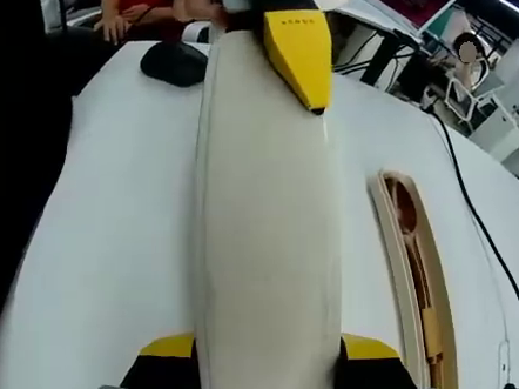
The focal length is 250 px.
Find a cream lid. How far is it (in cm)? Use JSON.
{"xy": [262, 257], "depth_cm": 9.2}
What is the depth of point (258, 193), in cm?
9.5
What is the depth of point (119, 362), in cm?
12.0
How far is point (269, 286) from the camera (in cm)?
8.9
